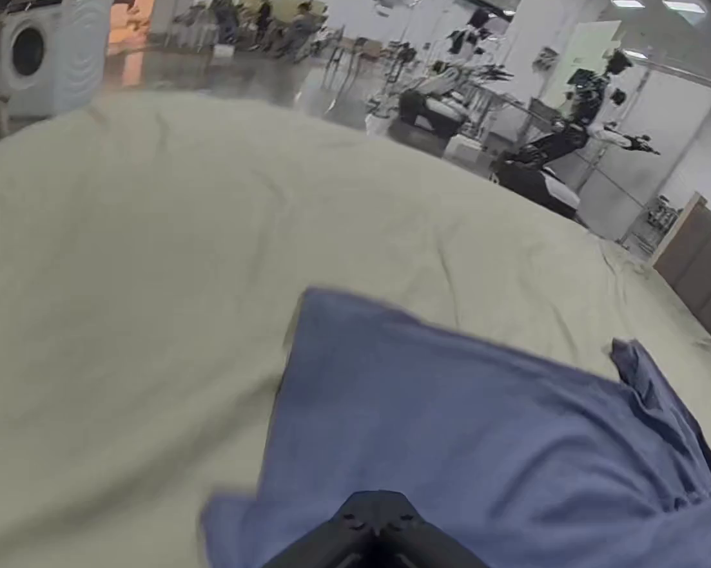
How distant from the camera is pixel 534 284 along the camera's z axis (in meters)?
0.569

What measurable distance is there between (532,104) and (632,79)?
1135 mm

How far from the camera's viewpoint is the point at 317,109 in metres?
3.399

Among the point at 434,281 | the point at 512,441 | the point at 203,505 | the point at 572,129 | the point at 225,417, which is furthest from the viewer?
the point at 572,129

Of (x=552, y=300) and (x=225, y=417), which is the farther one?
(x=552, y=300)

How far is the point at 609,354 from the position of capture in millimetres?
480

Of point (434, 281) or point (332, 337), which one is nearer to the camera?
point (332, 337)

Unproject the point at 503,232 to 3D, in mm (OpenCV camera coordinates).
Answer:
(306, -115, 721)

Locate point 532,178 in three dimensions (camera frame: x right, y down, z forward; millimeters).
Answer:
(1274, -818, 2440)

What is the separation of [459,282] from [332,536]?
0.439 metres

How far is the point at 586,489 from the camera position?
251mm

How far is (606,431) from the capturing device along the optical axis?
32.4 centimetres

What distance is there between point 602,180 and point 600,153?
335mm

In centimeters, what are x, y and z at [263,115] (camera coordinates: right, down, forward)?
(-23.6, -43.4, 86.6)

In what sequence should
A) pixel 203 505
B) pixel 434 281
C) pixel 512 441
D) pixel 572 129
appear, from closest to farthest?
pixel 203 505
pixel 512 441
pixel 434 281
pixel 572 129

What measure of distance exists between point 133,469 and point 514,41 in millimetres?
6743

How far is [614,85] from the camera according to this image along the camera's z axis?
6.287ft

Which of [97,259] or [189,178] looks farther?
[189,178]

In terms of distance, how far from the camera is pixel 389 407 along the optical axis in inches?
11.05

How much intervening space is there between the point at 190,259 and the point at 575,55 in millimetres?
4791

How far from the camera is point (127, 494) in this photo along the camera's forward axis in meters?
0.168

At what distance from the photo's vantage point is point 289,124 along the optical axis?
2.817 feet

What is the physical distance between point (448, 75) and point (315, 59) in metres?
3.304
